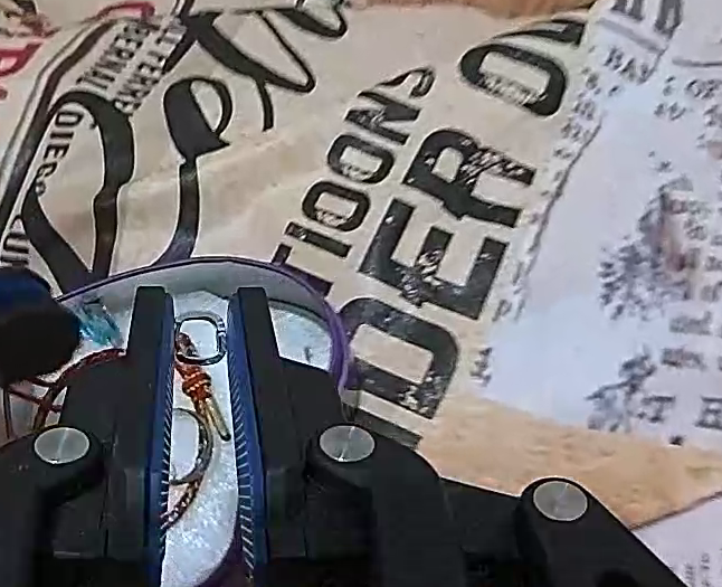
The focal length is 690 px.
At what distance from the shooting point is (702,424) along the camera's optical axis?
0.175 metres

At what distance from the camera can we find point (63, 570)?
6.8 cm

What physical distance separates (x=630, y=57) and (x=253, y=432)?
0.230 m

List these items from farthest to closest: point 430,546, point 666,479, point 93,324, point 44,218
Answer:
point 44,218
point 93,324
point 666,479
point 430,546

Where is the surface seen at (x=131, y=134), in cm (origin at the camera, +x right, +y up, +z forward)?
(-8.7, 6.0, 24.8)

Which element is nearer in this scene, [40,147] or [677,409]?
[677,409]

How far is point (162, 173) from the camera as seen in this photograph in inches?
9.34

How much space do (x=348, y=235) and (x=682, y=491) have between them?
132 mm

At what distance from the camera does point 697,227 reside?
0.212 metres

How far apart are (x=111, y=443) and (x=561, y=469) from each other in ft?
0.452

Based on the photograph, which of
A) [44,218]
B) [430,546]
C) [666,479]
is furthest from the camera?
[44,218]

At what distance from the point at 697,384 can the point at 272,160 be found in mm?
159

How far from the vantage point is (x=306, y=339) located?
0.619 ft

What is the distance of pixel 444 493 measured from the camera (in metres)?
0.081

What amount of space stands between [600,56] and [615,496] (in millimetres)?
164

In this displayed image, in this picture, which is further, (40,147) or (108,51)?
(108,51)

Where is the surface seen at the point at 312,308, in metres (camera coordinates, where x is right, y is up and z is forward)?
(-0.013, -0.004, 0.188)

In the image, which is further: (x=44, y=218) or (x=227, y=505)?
(x=44, y=218)

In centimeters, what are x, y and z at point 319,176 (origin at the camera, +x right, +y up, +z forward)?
(-1.4, 4.0, 23.5)

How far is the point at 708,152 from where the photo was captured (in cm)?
23.0

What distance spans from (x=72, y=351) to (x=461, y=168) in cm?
14.2

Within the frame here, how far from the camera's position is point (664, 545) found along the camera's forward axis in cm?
15.5

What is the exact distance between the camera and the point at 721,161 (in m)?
0.227
